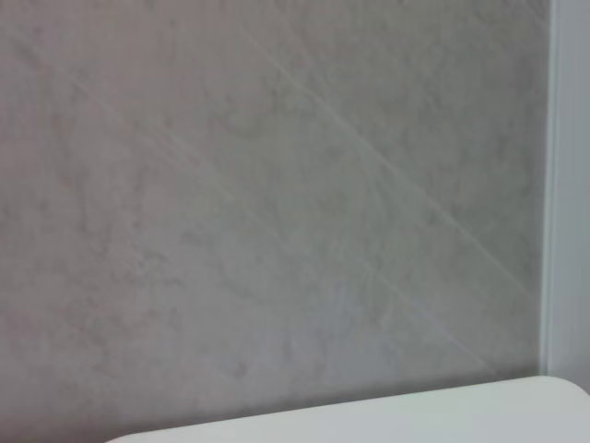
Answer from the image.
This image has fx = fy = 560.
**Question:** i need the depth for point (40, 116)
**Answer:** It's about 418 millimetres away.

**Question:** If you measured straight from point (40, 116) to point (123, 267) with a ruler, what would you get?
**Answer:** They're about 130 millimetres apart.

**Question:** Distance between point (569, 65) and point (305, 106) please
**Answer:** Best guess: 207 millimetres.

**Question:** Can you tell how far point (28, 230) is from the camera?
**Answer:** The camera is 439 millimetres from point (28, 230).

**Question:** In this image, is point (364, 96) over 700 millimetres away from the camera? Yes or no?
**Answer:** no

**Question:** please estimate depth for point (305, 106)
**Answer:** It's about 433 millimetres away.

